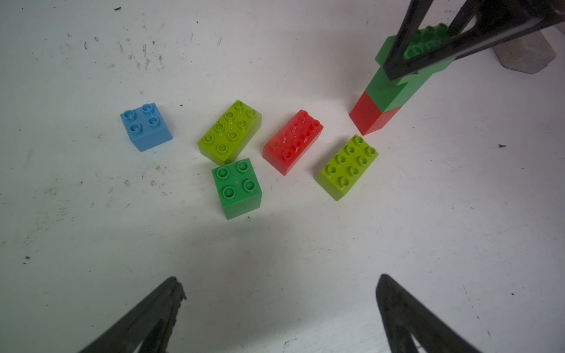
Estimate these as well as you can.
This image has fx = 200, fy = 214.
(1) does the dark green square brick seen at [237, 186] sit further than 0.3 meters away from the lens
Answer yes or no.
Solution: no
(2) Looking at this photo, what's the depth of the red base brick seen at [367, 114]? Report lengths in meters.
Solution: It's 0.223 meters away.
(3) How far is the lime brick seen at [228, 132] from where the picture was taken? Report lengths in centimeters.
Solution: 19.4 centimeters from the camera.
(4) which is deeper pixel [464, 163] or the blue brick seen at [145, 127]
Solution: Pixel [464, 163] is deeper.
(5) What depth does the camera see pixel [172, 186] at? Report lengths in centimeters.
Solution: That's 18.4 centimeters.
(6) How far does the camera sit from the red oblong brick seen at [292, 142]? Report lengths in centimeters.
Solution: It's about 20.0 centimeters away.
